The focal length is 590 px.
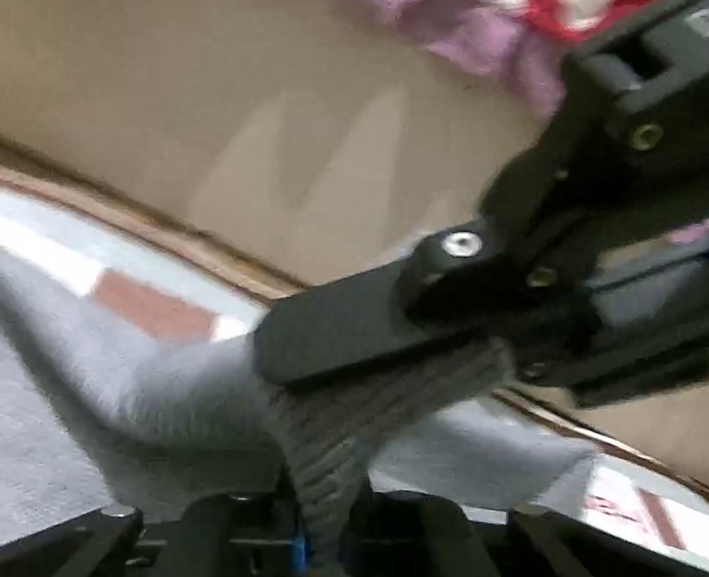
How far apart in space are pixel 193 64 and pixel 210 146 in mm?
58

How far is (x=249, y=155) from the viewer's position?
0.384 metres

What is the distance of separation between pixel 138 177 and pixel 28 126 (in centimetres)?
9.6

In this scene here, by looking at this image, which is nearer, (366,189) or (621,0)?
(621,0)

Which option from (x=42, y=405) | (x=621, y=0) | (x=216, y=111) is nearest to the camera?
(x=42, y=405)

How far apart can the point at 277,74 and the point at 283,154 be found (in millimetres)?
55

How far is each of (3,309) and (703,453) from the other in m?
0.599

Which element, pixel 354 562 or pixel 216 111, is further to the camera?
pixel 216 111

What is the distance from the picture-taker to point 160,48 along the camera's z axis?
1.146 ft

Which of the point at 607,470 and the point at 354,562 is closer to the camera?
the point at 354,562

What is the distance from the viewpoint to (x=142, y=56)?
35.2 centimetres

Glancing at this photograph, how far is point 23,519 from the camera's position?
0.520 feet

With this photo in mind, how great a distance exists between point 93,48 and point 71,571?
373mm

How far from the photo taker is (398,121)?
37.4cm

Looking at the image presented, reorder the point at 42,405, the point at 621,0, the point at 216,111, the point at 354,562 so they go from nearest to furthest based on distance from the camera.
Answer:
1. the point at 354,562
2. the point at 42,405
3. the point at 621,0
4. the point at 216,111

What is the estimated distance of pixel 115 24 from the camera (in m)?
0.340

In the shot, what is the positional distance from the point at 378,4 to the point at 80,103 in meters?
0.212

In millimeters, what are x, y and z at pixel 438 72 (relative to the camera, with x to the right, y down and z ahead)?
(55, -140, 359)

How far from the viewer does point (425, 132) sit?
0.377m

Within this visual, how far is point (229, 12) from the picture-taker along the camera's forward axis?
0.340 meters

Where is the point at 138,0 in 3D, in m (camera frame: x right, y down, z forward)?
(-0.138, -0.194, 0.334)

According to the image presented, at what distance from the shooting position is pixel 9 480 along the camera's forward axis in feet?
0.546

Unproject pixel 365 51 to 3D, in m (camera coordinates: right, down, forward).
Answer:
(0.009, -0.152, 0.354)
